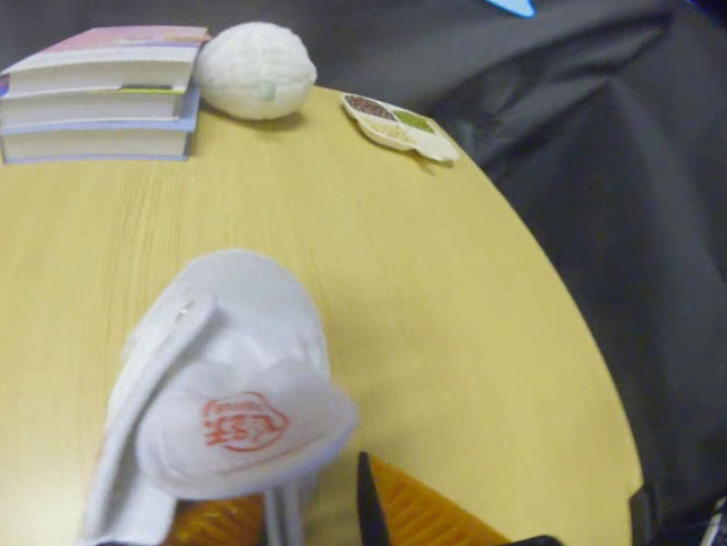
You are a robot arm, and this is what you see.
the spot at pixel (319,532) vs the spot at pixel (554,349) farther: the spot at pixel (554,349)
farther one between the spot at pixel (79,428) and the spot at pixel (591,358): the spot at pixel (591,358)
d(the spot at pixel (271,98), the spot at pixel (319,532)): 391 mm
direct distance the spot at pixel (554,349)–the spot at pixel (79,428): 362 mm
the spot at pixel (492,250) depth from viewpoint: 394 mm
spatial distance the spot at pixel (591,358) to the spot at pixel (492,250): 172 mm
